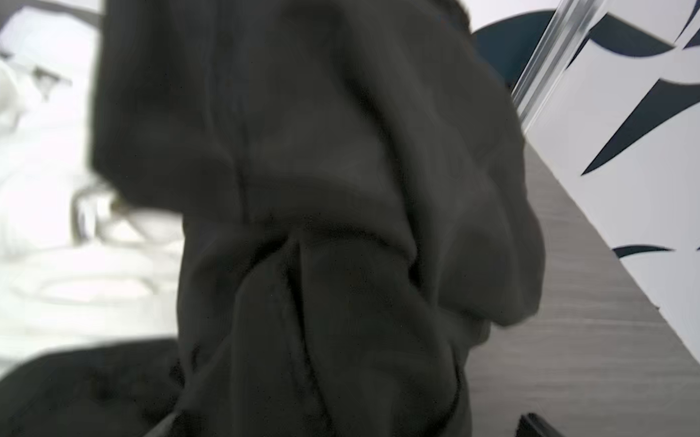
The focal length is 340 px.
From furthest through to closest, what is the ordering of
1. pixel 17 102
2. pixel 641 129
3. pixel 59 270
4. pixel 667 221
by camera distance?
1. pixel 641 129
2. pixel 667 221
3. pixel 17 102
4. pixel 59 270

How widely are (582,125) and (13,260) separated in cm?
51.8

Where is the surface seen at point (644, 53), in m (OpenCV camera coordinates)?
(0.306, -0.160, 0.351)

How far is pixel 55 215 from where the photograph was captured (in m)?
0.14

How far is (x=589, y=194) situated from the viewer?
391 millimetres

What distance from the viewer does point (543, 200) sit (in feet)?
1.04

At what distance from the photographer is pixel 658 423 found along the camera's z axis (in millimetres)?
174

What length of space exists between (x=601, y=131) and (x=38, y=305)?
501 millimetres

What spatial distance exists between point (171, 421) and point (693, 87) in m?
0.45

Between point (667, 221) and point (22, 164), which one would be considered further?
point (667, 221)

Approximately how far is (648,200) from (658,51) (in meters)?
0.14

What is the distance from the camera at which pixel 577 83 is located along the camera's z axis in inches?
16.88

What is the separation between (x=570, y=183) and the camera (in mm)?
419

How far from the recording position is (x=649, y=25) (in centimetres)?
35.2

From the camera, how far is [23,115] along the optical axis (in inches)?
7.67

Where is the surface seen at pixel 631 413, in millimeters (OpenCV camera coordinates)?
(155, 100, 175)

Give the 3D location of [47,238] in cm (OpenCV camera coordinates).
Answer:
(-11.9, 0.8, 13.3)

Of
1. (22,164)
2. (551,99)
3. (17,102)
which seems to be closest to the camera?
(22,164)

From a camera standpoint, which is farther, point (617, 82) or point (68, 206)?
point (617, 82)

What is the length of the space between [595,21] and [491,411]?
465 millimetres

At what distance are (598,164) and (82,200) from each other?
1.543 feet

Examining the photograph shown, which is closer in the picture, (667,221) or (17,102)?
(17,102)

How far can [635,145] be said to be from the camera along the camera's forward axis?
0.35 meters
